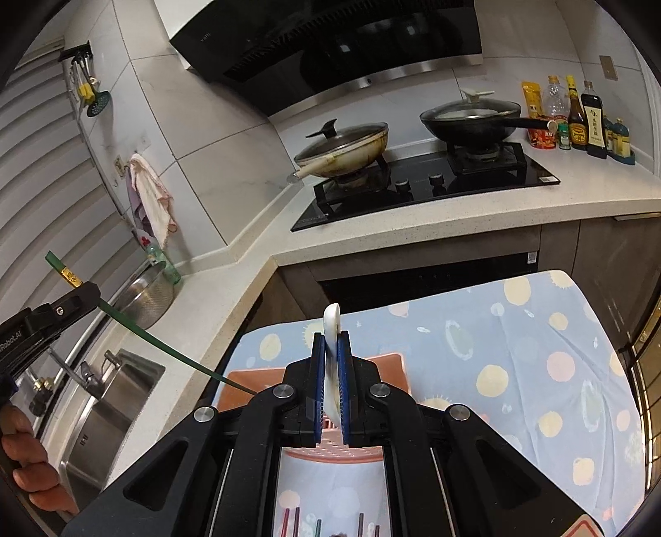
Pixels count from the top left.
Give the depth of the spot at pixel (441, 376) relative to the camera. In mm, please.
In camera coordinates, the spot at pixel (441, 376) has a depth of 305mm.
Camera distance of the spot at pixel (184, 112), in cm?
In this image, the depth of the spot at pixel (184, 112) is roughly 55.5cm.
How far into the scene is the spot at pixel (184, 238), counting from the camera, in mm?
In this image, the depth of the spot at pixel (184, 238) is roughly 737mm.
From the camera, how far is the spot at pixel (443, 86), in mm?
Looking through the camera, the spot at pixel (443, 86) is about 691mm away.
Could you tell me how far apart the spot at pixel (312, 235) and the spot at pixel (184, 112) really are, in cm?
The Euclidean distance from the spot at pixel (312, 235) to the spot at pixel (184, 112) measures 55.8cm.
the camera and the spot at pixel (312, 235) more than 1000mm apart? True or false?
false
